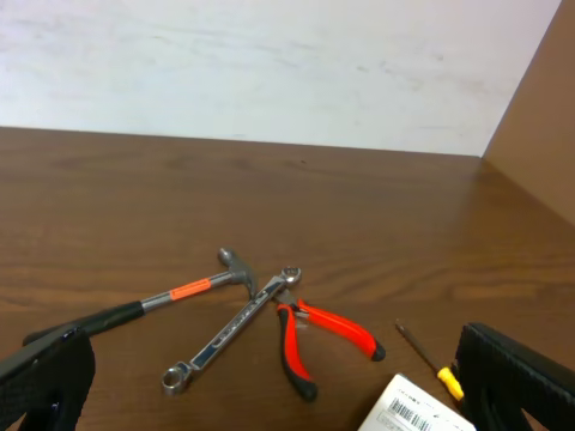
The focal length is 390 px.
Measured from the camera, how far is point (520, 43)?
61.1 cm

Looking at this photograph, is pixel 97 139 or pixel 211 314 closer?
pixel 211 314

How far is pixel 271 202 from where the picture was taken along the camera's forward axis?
47.4 centimetres

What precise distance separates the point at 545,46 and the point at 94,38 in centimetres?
65.2

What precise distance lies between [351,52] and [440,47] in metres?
0.138

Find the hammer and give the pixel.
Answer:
(175, 293)

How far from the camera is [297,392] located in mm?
272

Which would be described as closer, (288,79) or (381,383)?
(381,383)

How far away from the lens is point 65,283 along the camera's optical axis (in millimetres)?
315

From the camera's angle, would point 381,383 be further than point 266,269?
No

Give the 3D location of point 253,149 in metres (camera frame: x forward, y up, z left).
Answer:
(0.595, 0.102, 0.053)

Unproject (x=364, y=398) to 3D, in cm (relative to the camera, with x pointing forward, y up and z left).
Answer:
(27.8, -12.9, -5.4)

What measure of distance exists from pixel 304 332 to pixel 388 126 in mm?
436

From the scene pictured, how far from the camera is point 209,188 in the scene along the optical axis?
0.480m

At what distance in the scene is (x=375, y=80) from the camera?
23.57 inches

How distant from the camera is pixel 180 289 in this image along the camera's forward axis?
1.045ft

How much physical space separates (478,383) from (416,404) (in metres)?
0.195

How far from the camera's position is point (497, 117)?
68.1cm
